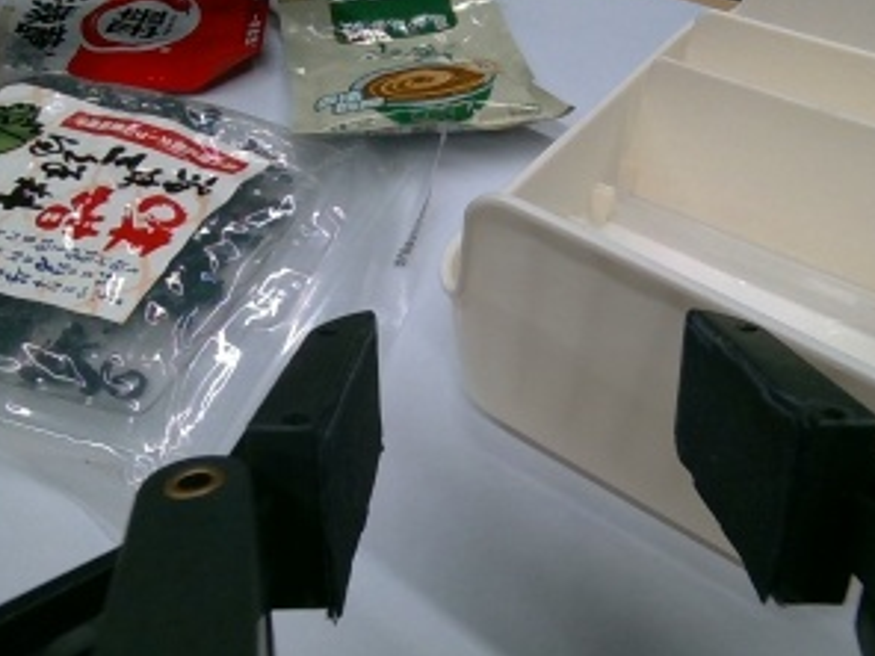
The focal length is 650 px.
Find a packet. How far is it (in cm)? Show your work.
Position in the image: (403, 57)
Edges: (287, 62), (513, 42)
Size in the image = √((513 - 287)² + (62 - 42)²) = 227 px
Real size ≈ 13.2 cm
Distance = focal length × real size / size in the image = 650 × 13.2 / 227 = 37.8 cm
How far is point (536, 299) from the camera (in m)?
0.143
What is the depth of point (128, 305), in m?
0.206
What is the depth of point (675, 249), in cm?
25.6
